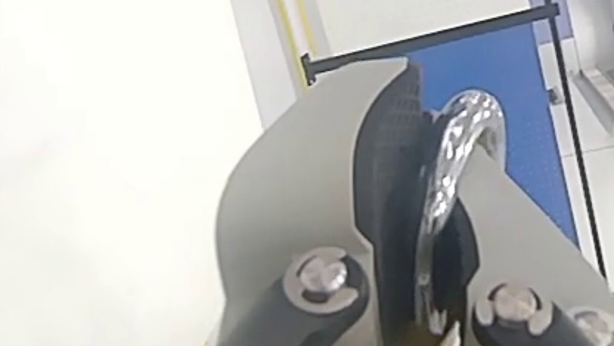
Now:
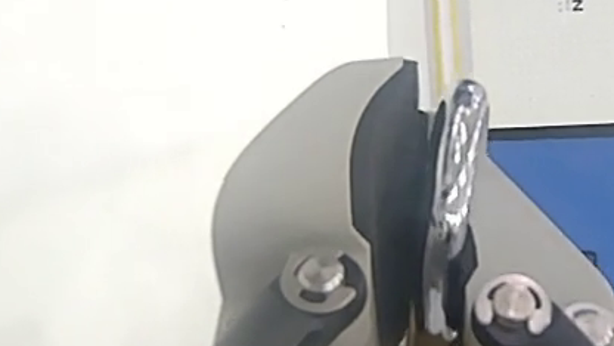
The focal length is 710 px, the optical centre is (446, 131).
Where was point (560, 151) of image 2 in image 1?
[418, 62]
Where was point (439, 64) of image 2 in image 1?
out of view
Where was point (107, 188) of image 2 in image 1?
out of view
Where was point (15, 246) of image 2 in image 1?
out of view
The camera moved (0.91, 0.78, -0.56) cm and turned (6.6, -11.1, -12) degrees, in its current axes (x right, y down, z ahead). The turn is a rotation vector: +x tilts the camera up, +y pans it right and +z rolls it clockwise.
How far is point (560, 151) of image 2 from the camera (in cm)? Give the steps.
Match in image 1: (418, 62)
Lens distortion: small
With the camera's turn undone = (418, 62) rotated by (-6.6, 11.1, 12) degrees = (562, 153)
Shift in x = 562 − 560 = 2 px, too small to triangulate
Depth by eye ≈ 318.2 cm
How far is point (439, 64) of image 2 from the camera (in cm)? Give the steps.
Match in image 1: out of view, so can't triangulate
Depth by eye ≈ 327.6 cm
